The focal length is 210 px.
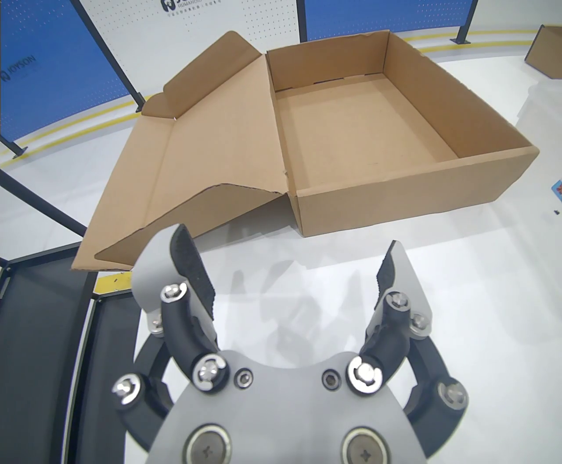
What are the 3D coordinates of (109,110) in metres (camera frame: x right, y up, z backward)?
(-1.365, 0.987, -1.603)

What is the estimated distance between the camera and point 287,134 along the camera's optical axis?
327 mm

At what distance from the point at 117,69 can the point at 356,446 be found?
217.7 cm

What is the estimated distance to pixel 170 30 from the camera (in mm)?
1299

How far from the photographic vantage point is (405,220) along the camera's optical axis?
220mm

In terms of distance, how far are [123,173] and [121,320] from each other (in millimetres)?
347

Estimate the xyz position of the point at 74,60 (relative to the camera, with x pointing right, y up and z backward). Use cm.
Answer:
(-143.6, 120.6, -130.3)

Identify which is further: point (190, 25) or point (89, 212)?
point (190, 25)

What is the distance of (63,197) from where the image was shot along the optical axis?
3.681 ft

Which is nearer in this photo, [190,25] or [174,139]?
[174,139]

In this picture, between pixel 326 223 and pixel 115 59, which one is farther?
pixel 115 59

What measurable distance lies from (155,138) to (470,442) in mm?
535

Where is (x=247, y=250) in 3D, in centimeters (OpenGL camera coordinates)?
(-3.5, -1.9, -23.6)

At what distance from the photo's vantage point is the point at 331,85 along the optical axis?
0.375m

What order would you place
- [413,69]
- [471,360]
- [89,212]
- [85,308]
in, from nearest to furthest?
[471,360] < [413,69] < [85,308] < [89,212]

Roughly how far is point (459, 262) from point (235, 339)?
0.220m

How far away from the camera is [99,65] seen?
1368 mm

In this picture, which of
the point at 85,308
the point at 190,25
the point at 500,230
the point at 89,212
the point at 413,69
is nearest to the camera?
the point at 500,230

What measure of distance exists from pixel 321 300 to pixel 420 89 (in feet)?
1.077

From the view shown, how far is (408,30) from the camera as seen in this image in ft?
4.992

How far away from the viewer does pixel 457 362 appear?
5.99 inches

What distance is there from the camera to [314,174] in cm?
27.7

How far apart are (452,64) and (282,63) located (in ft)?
1.076
